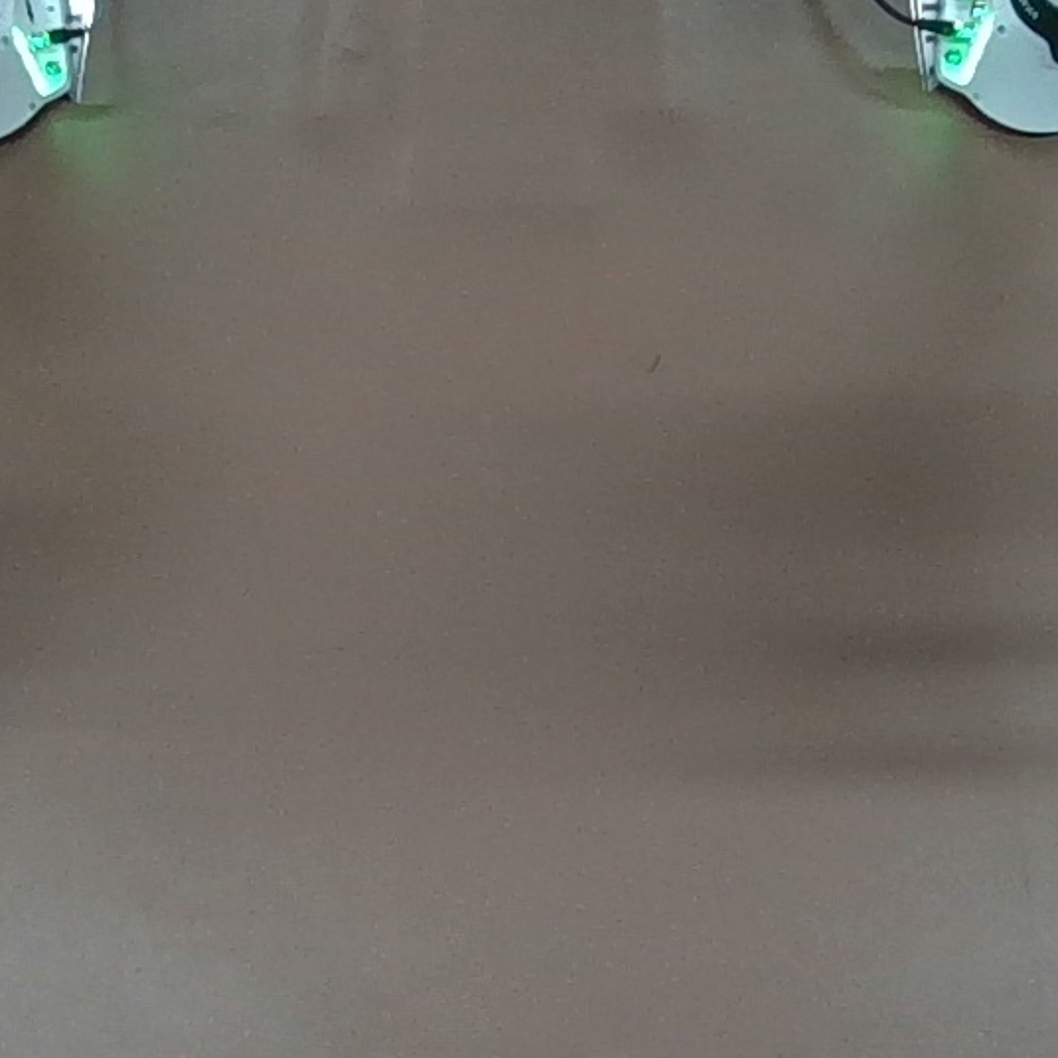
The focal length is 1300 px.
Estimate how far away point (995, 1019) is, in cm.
99.1
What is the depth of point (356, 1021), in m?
1.002
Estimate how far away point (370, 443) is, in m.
1.173
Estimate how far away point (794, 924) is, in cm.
101.9
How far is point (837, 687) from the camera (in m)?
1.080
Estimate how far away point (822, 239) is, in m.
1.242
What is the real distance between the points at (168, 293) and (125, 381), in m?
0.098
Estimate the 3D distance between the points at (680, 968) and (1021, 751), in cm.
33.2
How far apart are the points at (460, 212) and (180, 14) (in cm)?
38.6
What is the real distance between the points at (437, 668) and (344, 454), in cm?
21.6
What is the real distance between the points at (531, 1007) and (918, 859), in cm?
32.9
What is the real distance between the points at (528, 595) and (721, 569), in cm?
16.8
